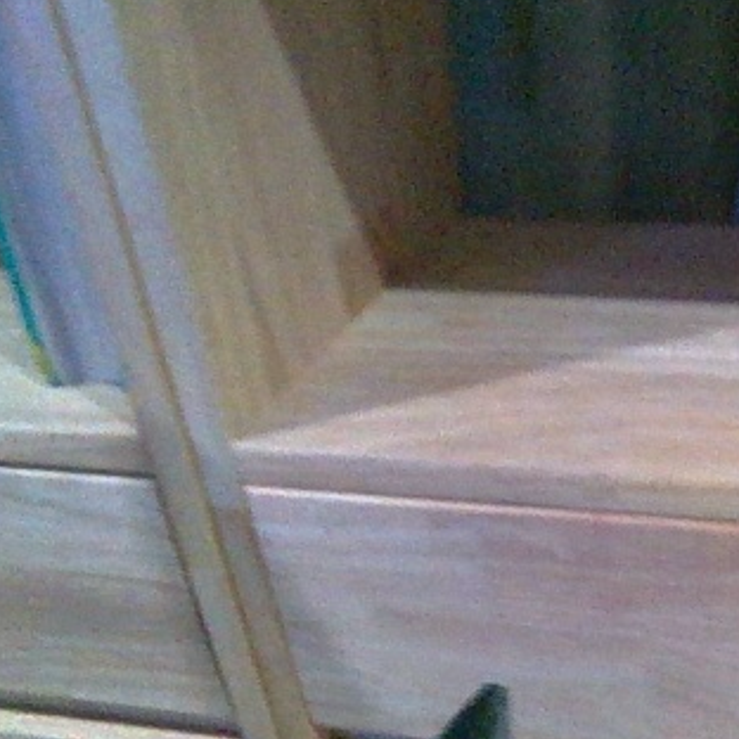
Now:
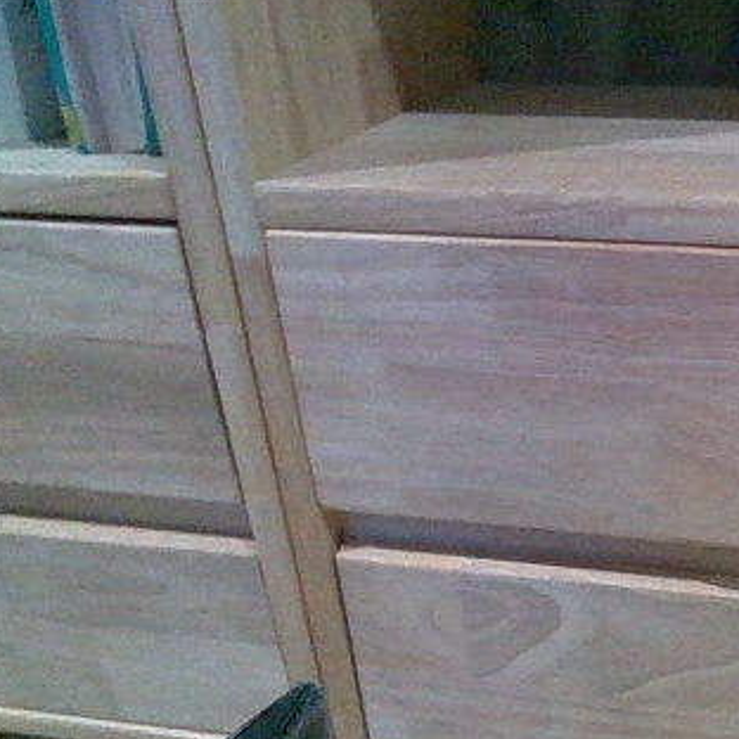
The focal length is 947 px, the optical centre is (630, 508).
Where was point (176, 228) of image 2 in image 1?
[153, 481]
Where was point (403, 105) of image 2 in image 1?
[384, 280]
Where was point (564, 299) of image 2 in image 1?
[554, 563]
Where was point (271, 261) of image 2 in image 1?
[252, 515]
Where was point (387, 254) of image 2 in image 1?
[370, 516]
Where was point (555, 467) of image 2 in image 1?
[548, 702]
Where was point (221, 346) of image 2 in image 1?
[205, 586]
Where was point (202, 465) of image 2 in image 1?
[190, 683]
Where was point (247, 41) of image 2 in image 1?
[218, 306]
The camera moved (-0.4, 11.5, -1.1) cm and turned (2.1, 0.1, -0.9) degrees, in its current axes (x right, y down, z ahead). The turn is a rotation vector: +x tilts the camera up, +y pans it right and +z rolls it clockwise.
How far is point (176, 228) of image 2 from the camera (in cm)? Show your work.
Same point in image 1: (153, 481)
Lens distortion: small
Corrected for the turn = (153, 481) rotated by (-2.1, -0.1, 0.9) degrees = (151, 508)
Parallax in y = 508 - 228 = 280 px
Pixels from centre = 508 - 508 = 0 px
Depth = (focal length * move down - pixels from centre * move ahead) / parallax = (947 * 11.5 - 0 * (-1.1)) / 280 = (10890.5 - 0) / 280 = 10890.5 / 280 = 38.9 cm
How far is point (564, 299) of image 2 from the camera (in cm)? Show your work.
Same point in image 1: (554, 563)
Lens distortion: small
Corrected for the turn = (554, 563) rotated by (-2.1, -0.1, 0.9) degrees = (551, 597)
Parallax in y = 597 - 299 = 298 px
Pixels from centre = 597 - 508 = 89 px
Depth = (focal length * move down - pixels from centre * move ahead) / parallax = (947 * 11.5 - 89 * (-1.1)) / 298 = (10890.5 - (-97.9)) / 298 = 10988.4 / 298 = 36.9 cm
